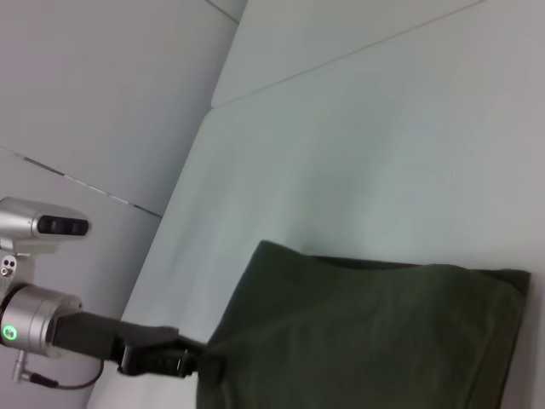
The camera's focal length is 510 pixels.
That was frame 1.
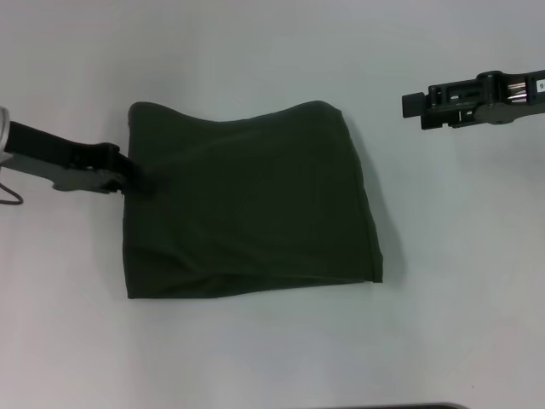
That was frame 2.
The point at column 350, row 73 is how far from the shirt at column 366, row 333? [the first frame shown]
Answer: approximately 30.0 centimeters
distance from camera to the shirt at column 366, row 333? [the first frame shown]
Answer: approximately 37.3 centimeters
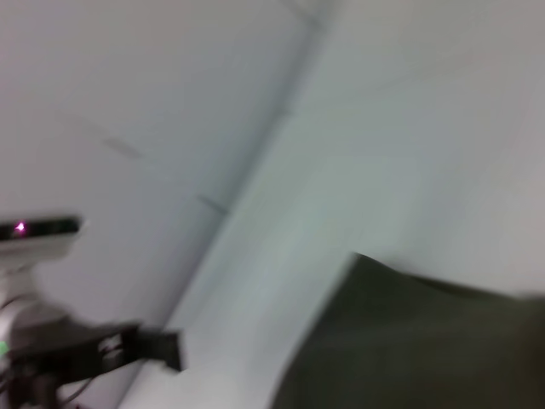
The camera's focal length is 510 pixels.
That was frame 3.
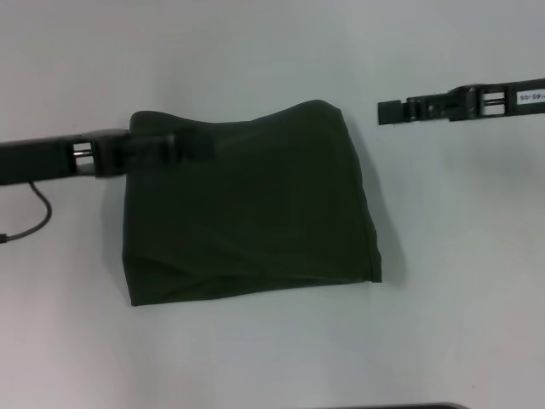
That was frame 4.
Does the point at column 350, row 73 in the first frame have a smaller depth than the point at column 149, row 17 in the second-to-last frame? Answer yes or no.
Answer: yes
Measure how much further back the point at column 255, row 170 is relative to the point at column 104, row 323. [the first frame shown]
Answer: approximately 18.1 centimeters
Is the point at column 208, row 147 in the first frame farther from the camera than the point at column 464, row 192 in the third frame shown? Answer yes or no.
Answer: yes
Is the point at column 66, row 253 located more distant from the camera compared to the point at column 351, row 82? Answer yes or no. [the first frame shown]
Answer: yes
